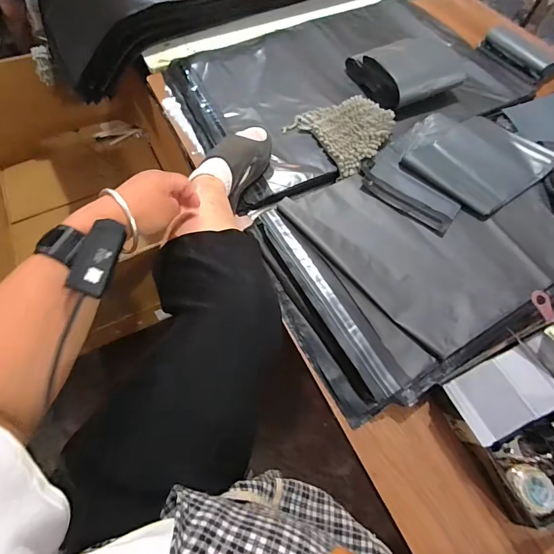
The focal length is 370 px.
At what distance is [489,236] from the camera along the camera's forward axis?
792 millimetres

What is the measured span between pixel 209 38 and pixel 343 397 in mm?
1125

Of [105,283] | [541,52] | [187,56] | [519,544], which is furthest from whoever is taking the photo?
[541,52]

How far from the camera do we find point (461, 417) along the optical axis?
1.960ft

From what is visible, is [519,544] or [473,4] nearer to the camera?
[519,544]

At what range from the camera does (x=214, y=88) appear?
951 mm

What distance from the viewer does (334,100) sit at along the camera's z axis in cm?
98.1

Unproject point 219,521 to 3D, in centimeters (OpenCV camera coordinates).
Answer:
(-3.5, 14.5, 23.7)

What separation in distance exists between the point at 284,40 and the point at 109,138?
981mm

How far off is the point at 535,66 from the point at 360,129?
0.682 m

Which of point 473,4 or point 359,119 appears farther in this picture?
point 473,4

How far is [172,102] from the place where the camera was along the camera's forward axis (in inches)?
37.22

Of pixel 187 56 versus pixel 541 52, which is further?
pixel 541 52

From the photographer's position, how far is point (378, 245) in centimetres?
75.4

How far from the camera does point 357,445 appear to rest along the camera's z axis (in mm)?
639

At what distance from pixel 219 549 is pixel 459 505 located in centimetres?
54.8

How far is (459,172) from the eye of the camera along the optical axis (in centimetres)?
87.5

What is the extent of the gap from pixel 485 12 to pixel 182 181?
4.535 feet

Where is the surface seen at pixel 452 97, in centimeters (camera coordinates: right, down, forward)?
(49.4, -51.0, 100.8)

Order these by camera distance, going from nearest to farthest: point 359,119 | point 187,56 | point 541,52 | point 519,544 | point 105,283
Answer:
point 105,283 → point 519,544 → point 359,119 → point 187,56 → point 541,52

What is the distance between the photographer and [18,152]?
4.692 feet

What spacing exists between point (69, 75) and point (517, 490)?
149.9cm

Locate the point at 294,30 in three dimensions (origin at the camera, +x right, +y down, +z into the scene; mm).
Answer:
(59, -825, 1134)
